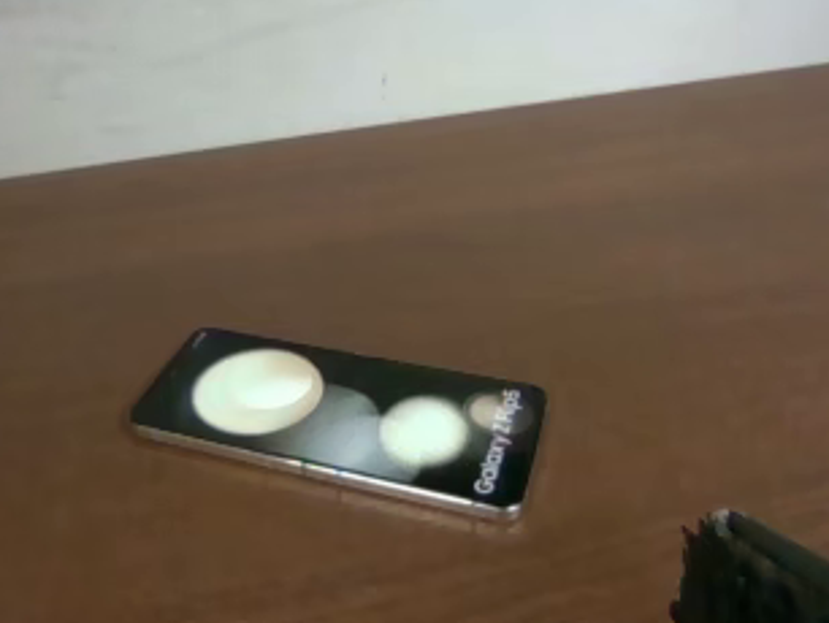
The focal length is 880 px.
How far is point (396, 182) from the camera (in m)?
0.56
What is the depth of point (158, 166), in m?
0.62
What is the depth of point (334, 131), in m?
0.64
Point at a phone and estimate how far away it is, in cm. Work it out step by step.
Location: (413, 432)
Opposite edges: (155, 380), (534, 456)
Size in the image = sqrt((534 - 155)^2 + (456 - 380)^2) = 387 px
Actual size: about 16.6 cm
Depth = focal length * actual size / size in the image = 880 * 16.6 / 387 = 37.7 cm
